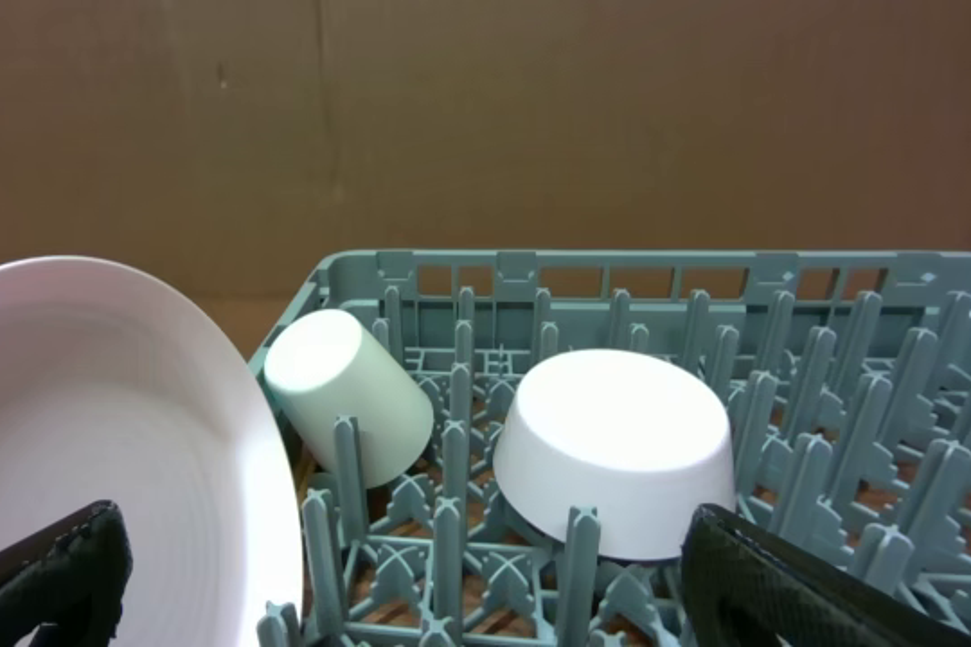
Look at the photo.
Question: How broad is the cup near column 333, row 376? Tell me briefly.
Answer: About 0.062m, judging by the image.

Question: From this vantage point, how far off is the cup near column 333, row 376? Tell me briefly.
Answer: I'd estimate 0.287m.

Question: Actual length of the cup near column 333, row 376, please. Tell me briefly.
Answer: Somewhere around 0.102m.

Question: So how far away from us is the pale pink-white plate in this picture? Tell me briefly.
Answer: Its depth is about 0.188m.

